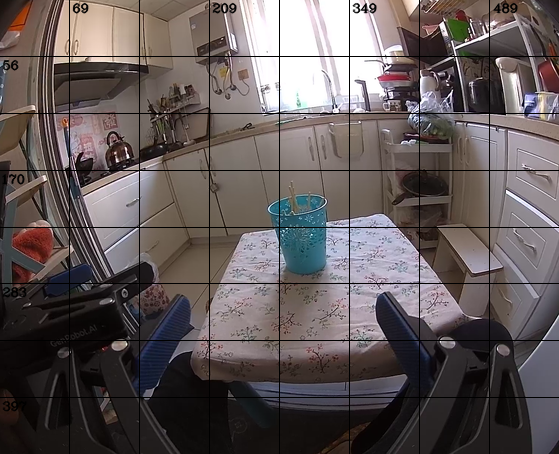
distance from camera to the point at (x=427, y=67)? 105cm.
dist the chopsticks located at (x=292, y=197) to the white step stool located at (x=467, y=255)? 72cm.
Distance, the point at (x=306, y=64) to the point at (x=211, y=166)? 116cm.
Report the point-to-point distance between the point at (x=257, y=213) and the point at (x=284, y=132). 57cm.
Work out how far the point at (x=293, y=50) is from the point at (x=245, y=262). 183cm.
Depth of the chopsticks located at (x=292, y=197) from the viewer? 55cm.
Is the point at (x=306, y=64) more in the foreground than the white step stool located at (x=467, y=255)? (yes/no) No.
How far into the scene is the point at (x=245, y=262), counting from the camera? 62cm.
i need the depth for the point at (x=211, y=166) 147cm.
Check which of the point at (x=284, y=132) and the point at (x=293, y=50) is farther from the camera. The point at (x=293, y=50).
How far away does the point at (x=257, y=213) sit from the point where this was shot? 156cm.
